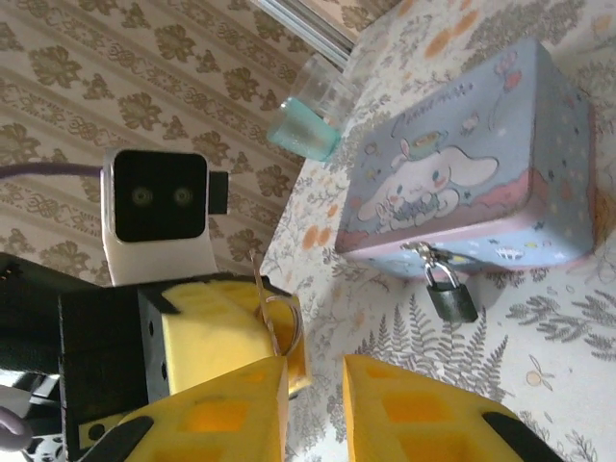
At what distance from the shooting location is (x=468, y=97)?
258 mm

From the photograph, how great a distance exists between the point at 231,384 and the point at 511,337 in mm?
227

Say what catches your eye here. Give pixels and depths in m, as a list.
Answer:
- pale blue cartoon box [462, 168]: 0.237 m
- key [261, 295]: 0.136 m
- small dark padlock [450, 295]: 0.265 m

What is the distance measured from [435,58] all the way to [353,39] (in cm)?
38.1

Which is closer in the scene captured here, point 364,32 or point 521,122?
point 521,122

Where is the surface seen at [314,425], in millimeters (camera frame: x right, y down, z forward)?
(3, 195, 373)

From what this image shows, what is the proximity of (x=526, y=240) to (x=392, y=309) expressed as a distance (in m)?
0.158

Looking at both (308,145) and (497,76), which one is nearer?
(497,76)

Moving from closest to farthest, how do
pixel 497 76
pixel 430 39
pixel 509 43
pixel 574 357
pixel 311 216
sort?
pixel 574 357 → pixel 497 76 → pixel 509 43 → pixel 430 39 → pixel 311 216

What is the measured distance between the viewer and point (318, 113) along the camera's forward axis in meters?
0.598

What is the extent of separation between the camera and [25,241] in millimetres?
590

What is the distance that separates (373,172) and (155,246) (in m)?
0.208

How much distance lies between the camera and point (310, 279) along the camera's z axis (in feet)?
1.647

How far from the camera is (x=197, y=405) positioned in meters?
0.070

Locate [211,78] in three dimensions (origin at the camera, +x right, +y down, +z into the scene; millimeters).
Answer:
(-187, -286, 704)

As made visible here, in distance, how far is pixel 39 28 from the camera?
587 millimetres

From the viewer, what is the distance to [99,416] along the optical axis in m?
0.147

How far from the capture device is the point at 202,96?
2.294 feet
